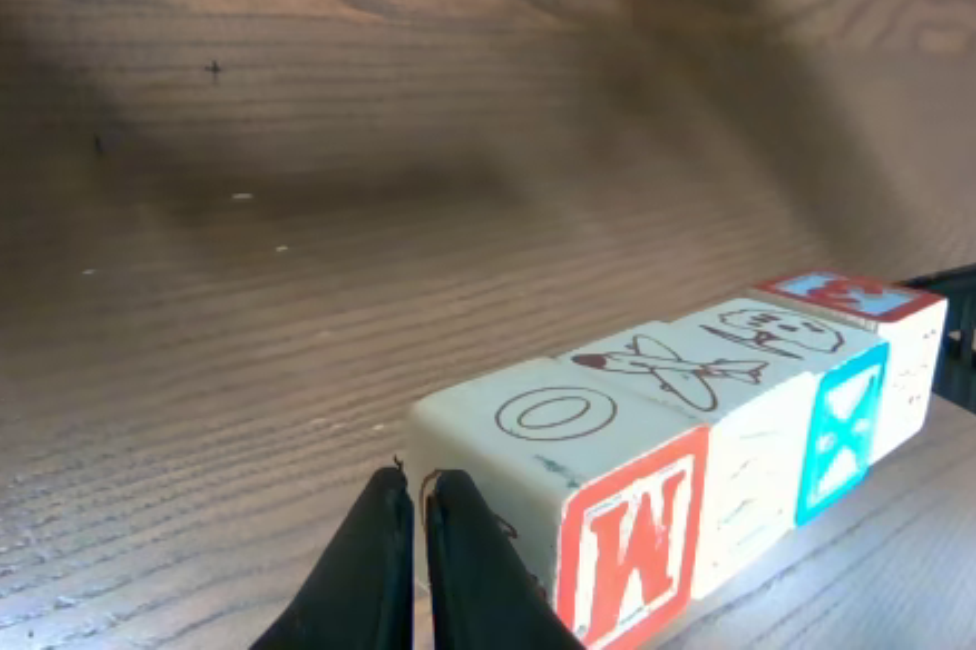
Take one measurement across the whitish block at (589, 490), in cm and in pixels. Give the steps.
Physical size ≈ 4.3 cm
Opposite edges: (456, 385), (692, 572)
Size in the image = √((692 - 456)² + (572 - 385)²) = 301 px
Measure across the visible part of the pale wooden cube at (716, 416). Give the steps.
Physical size ≈ 3.8 cm
Opposite edges: (667, 326), (780, 535)
Size in the image = √((780 - 667)² + (535 - 326)²) = 238 px
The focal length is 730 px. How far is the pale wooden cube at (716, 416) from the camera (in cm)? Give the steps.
Depth = focal length · physical size / size in the image = 730 · 3.8 / 238 = 11.7 cm
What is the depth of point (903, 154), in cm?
47.1
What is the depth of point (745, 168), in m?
0.352
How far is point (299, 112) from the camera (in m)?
0.211
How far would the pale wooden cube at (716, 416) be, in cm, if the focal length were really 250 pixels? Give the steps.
Depth = focal length · physical size / size in the image = 250 · 3.8 / 238 = 4.0 cm
